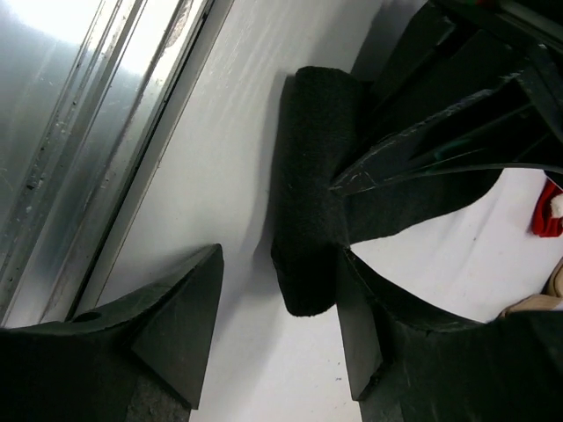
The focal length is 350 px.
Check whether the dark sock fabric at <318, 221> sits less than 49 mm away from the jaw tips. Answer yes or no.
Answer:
Yes
